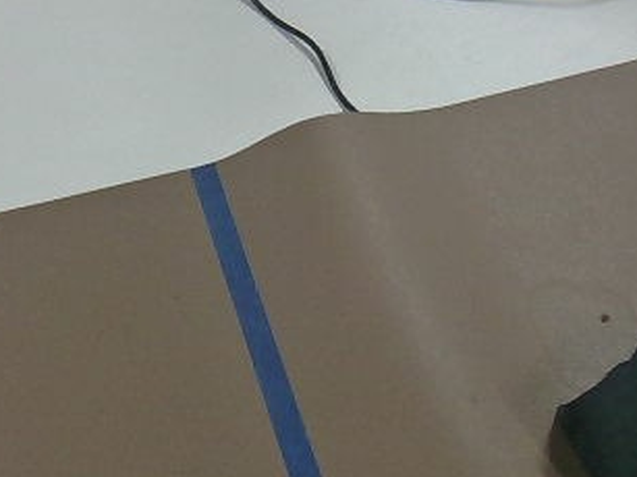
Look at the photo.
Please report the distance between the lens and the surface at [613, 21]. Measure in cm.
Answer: approx. 60.1 cm
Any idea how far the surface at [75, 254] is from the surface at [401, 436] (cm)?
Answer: approx. 14.1 cm
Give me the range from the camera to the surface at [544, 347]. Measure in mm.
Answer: approx. 338 mm
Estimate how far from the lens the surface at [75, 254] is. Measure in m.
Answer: approx. 0.364 m
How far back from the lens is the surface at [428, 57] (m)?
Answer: approx. 0.583 m
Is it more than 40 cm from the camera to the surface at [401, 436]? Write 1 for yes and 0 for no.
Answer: 0
